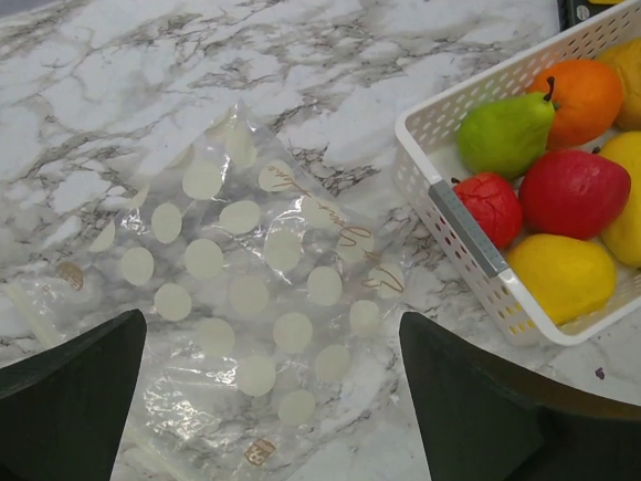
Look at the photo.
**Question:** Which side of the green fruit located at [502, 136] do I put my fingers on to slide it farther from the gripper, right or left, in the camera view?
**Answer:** left

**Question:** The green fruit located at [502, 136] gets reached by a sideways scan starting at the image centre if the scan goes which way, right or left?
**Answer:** right

